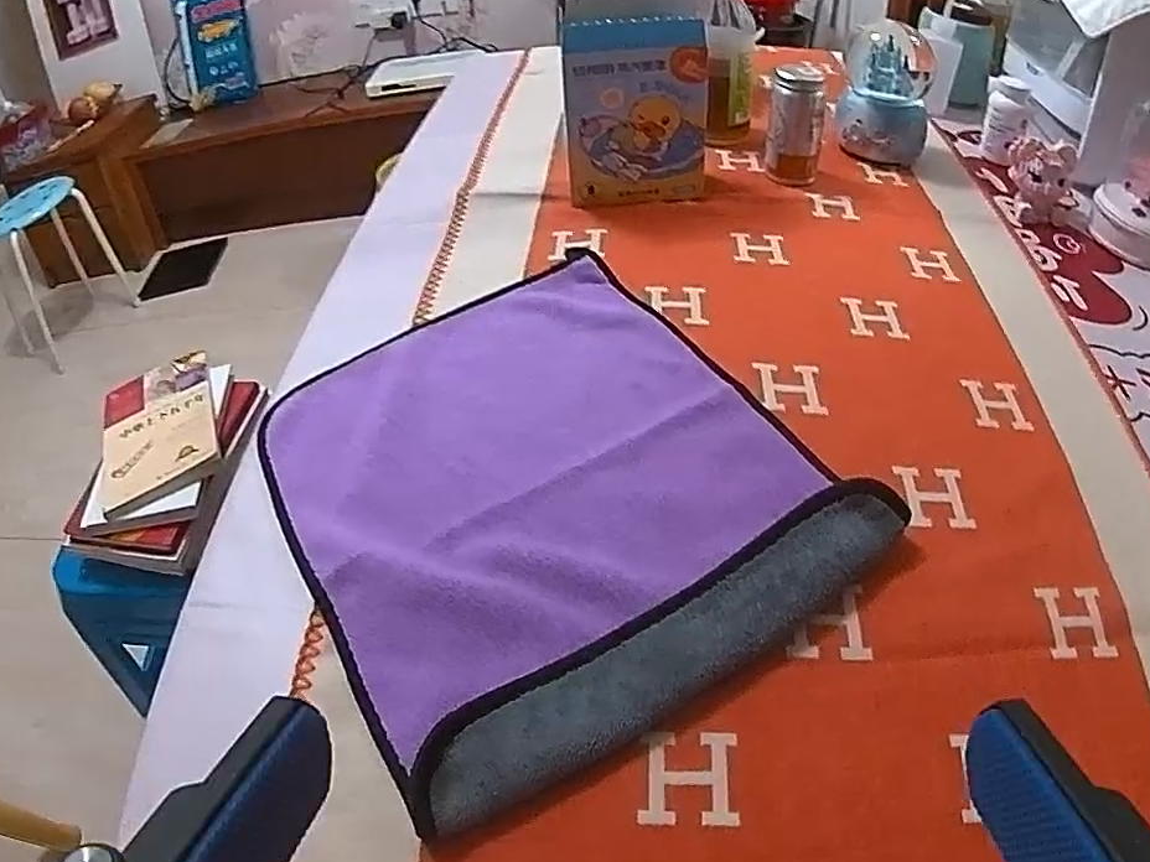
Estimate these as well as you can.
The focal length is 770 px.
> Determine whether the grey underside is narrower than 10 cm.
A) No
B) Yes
B)
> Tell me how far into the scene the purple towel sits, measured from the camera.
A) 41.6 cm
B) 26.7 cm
A)
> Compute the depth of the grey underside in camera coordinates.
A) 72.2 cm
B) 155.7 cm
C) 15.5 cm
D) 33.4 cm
D)
